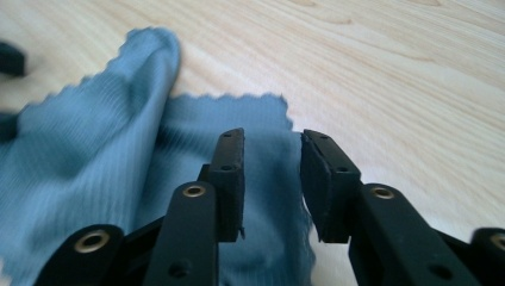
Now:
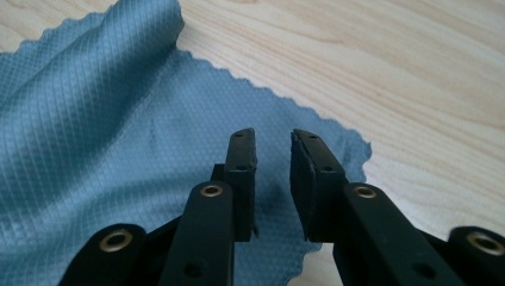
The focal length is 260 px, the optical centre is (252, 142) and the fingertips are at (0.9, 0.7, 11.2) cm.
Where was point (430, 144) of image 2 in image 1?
out of view
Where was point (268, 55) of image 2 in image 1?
[365, 69]
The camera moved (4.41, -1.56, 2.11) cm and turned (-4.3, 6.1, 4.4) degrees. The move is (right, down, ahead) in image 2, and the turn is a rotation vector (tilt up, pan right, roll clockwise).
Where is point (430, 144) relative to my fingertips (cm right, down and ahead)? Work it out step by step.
Same point in image 1: out of view, so can't triangulate
Estimated depth ≈ 14.1 cm
Right of the camera = (x - centre x) * depth / focal length = (430 - 252) * 14.1 / 260 = 9.7 cm
Down from the camera = (y - centre y) * depth / focal length = (144 - 142) * 14.1 / 260 = 0.1 cm
From the fingertips = (right, down, depth) - fingertips = (9.7, 0.1, 14.1) - (0.9, 0.7, 11.2) = (8.8, -0.6, 2.9) cm
Between the fingers? no
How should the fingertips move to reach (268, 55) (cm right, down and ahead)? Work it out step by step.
Same point in image 1: (365, 69)
Lens distortion: small
Corrected for the turn = (365, 69) rotated by (4.3, -6.1, -4.4) degrees = (329, 43)
Disparity in x = 329 - 268 = 61 px
Pixels from centre = 329 - 252 = 77 px
Depth = (focal length * move right - pixels from centre * move ahead) / disparity = (260 * 4.41 - 77 * 2.11) / 61 = (1146.6 - 162.47) / 61 = 984.13 / 61 = 16.1 cm
Right of the camera = (x - centre x) * depth / focal length = (268 - 252) * 16.1 / 260 = 1.0 cm
Down from the camera = (y - centre y) * depth / focal length = (55 - 142) * 16.1 / 260 = -5.4 cm
From the fingertips = (right, down, depth) - fingertips = (1.0, -5.4, 16.1) - (0.9, 0.7, 11.2) = (0.1, -6.1, 4.9) cm
Between the fingers? no
